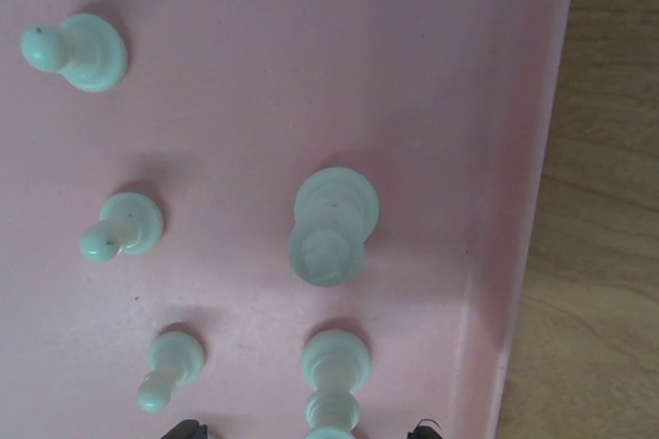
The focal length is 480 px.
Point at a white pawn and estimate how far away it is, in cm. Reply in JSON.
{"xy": [82, 50], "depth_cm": 9.7}
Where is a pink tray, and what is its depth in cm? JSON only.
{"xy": [253, 88], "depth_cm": 10.9}
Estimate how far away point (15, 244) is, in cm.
12.9
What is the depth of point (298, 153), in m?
0.11
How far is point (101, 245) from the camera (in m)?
0.10
